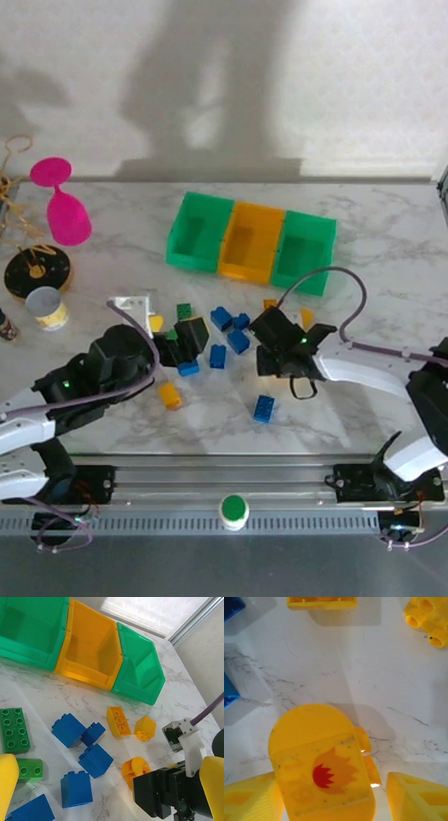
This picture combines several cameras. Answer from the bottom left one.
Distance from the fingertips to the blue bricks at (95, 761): 18.8cm.
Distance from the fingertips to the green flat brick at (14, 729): 19.8cm.
